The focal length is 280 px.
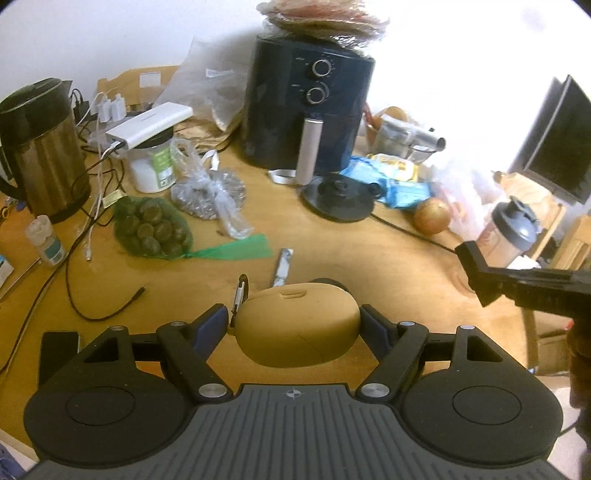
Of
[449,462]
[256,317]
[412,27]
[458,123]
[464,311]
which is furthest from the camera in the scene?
[458,123]

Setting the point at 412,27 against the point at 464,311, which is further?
the point at 412,27

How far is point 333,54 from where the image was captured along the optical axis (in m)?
0.345

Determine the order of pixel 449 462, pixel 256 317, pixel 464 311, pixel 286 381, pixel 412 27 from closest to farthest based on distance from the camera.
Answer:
1. pixel 449 462
2. pixel 256 317
3. pixel 286 381
4. pixel 464 311
5. pixel 412 27

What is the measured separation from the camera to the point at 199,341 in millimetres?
101

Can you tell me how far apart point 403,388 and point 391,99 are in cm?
75.6

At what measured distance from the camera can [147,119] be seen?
35.1 centimetres

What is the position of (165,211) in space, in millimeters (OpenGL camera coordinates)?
(-173, 52, -346)

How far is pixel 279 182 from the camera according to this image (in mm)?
477

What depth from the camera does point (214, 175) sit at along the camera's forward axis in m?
0.418

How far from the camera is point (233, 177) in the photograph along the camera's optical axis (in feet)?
1.405

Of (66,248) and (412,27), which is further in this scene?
(412,27)

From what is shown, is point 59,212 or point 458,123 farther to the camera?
point 458,123

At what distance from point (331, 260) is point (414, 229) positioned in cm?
19.2

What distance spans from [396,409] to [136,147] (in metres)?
0.436

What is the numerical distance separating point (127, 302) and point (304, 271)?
22.8cm

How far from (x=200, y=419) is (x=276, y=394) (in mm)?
20

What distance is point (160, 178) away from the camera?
39.8cm

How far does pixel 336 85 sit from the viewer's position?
0.378 meters

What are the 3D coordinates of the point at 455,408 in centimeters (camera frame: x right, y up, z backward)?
(3.8, -3.7, -4.9)

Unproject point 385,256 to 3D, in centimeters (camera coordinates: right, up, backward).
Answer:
(13.8, -1.1, -40.2)

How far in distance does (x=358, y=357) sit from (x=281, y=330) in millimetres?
211

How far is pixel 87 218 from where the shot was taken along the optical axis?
0.344 metres
